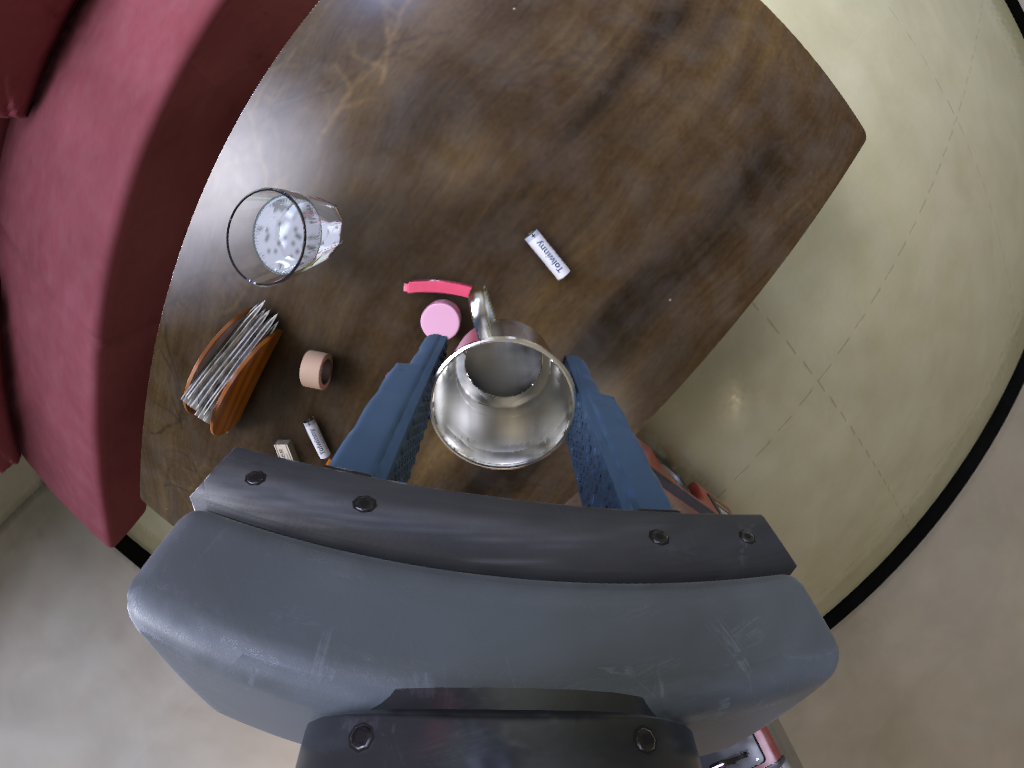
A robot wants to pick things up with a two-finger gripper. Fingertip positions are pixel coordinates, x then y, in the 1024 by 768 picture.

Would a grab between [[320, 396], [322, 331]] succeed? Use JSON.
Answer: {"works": true}

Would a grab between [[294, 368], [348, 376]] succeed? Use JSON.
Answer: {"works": true}

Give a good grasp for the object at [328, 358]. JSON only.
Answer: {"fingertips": [[297, 362], [345, 368]]}

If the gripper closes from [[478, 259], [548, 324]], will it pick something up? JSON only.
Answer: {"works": false, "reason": "misses"}

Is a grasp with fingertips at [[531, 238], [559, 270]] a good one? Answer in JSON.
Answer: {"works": false, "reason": "too_narrow"}

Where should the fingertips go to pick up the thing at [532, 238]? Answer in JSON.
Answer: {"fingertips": [[530, 266], [561, 242]]}

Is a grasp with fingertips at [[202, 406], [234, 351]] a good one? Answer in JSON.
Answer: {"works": false, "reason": "slips"}

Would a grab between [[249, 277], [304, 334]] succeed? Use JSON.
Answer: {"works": false, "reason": "finger_hits_object"}

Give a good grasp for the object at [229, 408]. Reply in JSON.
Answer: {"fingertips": [[208, 324], [267, 376]]}

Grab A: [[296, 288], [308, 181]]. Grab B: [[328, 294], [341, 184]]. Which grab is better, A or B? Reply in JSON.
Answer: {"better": "A", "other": "slips"}

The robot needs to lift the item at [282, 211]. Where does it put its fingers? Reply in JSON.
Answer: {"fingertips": [[300, 183], [306, 280]]}

